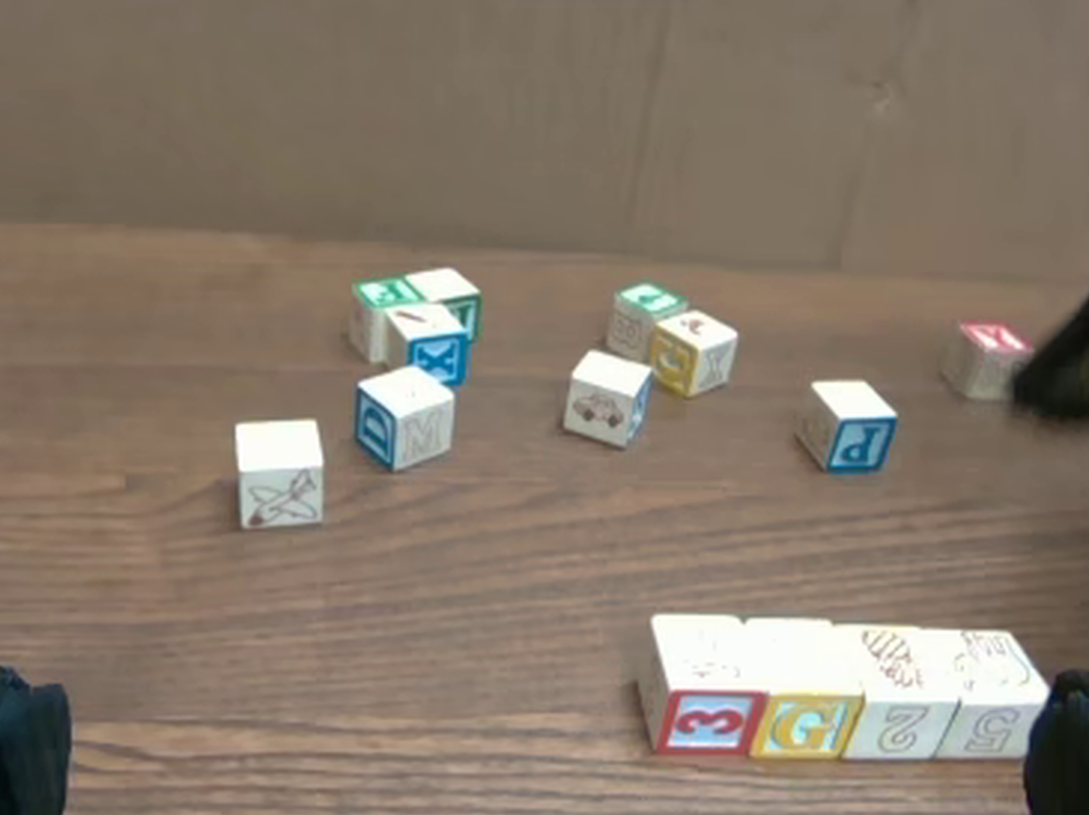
Guess how far the small pale cube at column 610, row 389 is from the lens. (Unit: millimetres) Leave out the unit.

433

What is the depth value of the blue-faced cube at column 431, row 344? (Unit: millimetres) Leave out the unit.

457

Check whether the small pale cube at column 610, row 389 measures more than 20 mm from side to side. Answer yes or no.

yes

Between the small pale cube at column 610, row 389 and the blue-faced cube at column 431, row 344, what's the distance? (Unit: millimetres) Leave out the unit.

88

